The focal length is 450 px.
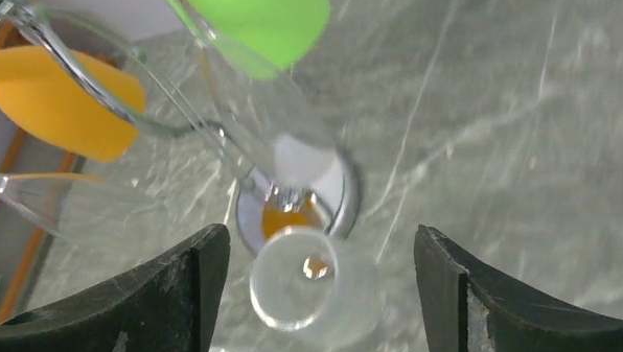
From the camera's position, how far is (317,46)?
58.1 cm

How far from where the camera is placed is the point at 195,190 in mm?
584

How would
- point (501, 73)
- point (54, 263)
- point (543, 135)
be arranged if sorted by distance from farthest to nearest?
point (54, 263)
point (501, 73)
point (543, 135)

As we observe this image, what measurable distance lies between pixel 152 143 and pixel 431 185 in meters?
0.418

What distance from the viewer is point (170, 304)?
0.101 meters

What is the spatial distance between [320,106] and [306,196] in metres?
0.124

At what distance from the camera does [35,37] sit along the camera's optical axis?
0.256 metres

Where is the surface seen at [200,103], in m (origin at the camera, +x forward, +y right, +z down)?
(0.649, -0.155, -0.101)

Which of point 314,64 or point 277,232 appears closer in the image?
point 277,232

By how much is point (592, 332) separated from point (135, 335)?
0.241ft

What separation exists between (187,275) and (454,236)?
331 millimetres

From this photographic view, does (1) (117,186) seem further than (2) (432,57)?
Yes

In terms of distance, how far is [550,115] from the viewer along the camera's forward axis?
0.401 meters

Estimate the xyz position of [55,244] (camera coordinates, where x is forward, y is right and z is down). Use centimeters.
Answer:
(67.9, -37.0, 10.0)

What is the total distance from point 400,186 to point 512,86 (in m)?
0.146

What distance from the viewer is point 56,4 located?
76.0cm

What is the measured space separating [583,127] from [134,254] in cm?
52.9

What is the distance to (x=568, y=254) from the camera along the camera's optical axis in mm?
351

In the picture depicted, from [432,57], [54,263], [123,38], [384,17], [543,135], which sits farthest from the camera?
[123,38]

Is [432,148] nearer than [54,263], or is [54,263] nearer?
[432,148]

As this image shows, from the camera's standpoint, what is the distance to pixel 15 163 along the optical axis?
31.76 inches

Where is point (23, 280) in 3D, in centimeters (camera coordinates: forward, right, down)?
(66.1, -40.5, 14.8)

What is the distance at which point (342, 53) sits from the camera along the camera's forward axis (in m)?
0.556
